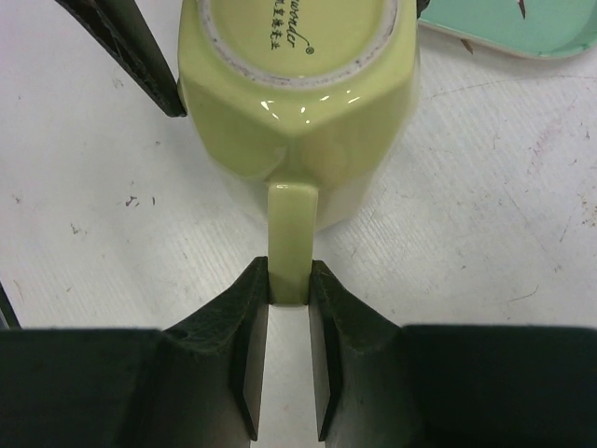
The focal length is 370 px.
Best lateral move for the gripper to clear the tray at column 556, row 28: left.
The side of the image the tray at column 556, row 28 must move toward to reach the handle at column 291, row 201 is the left.
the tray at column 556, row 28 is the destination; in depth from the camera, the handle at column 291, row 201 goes farther
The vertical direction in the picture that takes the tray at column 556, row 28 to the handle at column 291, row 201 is down.
